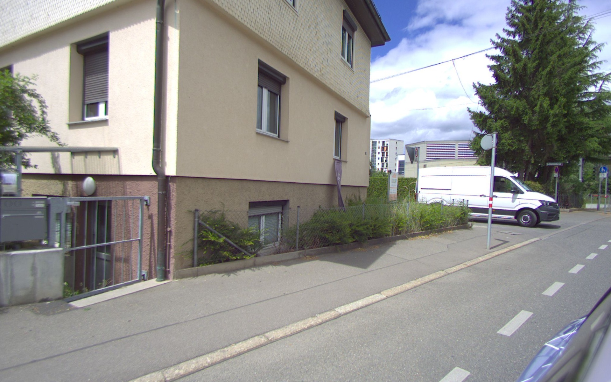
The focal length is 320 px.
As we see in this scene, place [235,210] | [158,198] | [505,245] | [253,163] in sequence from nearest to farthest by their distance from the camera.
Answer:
[158,198]
[235,210]
[253,163]
[505,245]

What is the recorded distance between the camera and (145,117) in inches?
185

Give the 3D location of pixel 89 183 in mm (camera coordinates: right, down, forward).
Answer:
(-3568, -62, 5325)

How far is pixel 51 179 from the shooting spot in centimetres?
609

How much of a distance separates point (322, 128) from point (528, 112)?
19622 mm

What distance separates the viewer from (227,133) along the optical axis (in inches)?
207

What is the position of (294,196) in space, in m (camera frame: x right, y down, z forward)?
(-0.16, 0.21, 7.42)

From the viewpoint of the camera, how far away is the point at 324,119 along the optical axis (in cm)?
869

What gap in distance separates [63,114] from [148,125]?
239cm

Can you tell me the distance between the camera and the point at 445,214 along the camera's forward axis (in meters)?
10.1

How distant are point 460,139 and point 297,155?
6423 cm

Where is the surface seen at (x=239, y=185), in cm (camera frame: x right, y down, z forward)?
(-111, -4, 568)

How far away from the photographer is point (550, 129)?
2040 centimetres

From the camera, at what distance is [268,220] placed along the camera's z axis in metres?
7.16

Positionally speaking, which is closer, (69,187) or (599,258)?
(69,187)

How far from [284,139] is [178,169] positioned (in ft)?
9.42

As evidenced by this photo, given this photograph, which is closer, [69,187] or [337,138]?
[69,187]

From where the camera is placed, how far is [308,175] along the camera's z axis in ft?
26.1

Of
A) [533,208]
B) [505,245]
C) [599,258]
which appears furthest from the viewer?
[533,208]

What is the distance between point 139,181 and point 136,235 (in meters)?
0.80

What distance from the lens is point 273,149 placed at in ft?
21.4

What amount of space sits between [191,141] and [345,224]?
355cm
